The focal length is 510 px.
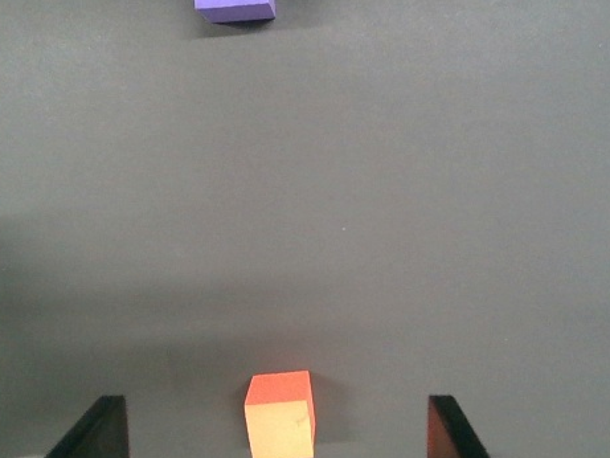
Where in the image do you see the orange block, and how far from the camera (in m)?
(279, 416), 0.486 m

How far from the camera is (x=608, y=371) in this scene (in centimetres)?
52.9

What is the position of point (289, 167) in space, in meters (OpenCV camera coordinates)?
(-0.015, -0.060, 0.498)

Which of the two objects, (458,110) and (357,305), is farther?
(357,305)

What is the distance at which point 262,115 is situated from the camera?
49.0 cm

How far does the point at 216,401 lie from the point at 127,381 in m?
0.098

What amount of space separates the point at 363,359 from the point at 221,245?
0.189 metres

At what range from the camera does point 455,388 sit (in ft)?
1.764

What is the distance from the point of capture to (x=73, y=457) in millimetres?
116

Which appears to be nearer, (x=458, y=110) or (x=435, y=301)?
(x=458, y=110)

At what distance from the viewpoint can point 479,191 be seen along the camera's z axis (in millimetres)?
497

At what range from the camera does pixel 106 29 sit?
47.9 cm

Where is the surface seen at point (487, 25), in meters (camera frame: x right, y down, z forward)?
(0.167, -0.186, 0.468)

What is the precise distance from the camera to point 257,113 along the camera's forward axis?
489 millimetres

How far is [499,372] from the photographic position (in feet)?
1.748

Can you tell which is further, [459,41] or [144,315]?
[144,315]

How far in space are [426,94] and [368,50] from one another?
0.068 m

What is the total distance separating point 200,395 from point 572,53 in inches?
19.71
